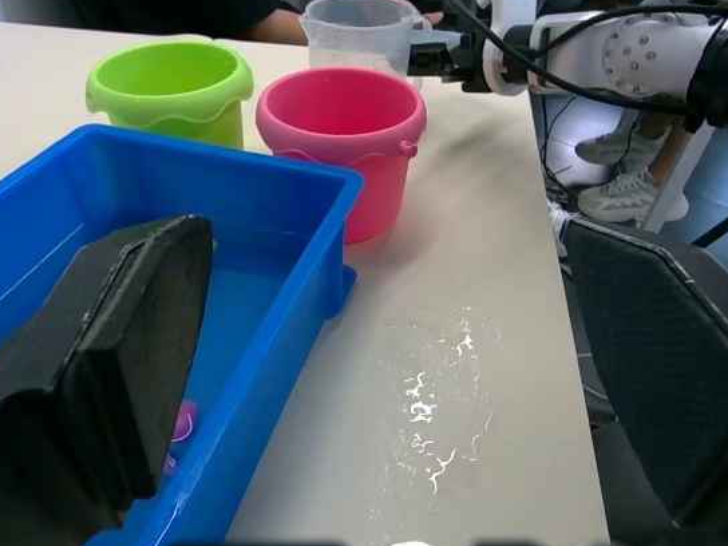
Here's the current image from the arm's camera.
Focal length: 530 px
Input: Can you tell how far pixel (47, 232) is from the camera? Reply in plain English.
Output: 12.4 in from the camera.
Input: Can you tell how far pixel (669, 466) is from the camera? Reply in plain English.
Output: 2.8 in from the camera.
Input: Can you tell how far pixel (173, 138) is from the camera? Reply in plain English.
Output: 12.8 in from the camera.
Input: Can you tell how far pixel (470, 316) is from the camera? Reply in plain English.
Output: 13.0 in from the camera.
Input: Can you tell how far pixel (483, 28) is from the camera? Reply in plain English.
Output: 16.2 in from the camera.
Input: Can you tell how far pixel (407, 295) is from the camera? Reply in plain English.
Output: 13.5 in from the camera.
